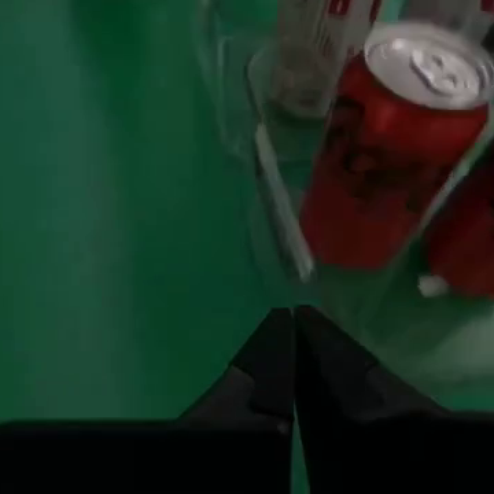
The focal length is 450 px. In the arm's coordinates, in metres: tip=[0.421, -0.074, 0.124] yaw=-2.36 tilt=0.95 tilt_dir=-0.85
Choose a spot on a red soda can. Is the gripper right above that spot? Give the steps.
Red soda can: at (417, 81)
Going straight down, the gripper lands at: (240, 438)
Gap right in the image ≈ 0.058 m
Gap up in the image ≈ 0.103 m
Image right, in the arm's axes = (cos(yaw), sin(yaw)) = (cos(-2.36), sin(-2.36)) = (-0.710, -0.704)
Image up, in the arm's axes = (-sin(yaw), cos(yaw)) = (0.704, -0.710)
Move = gap right · image right + gap up · image up = 0.058 · (-0.710, -0.704) + 0.103 · (0.704, -0.710) = (0.031, -0.114) m
Target = tip + move = (0.421, -0.074) + (0.031, -0.114) = (0.452, -0.188) m
Length of the move = √(0.031² + (-0.114)²) = 0.118 m
Lined up (within 0.02 m)? 0.118 ≥ 0.02, so no
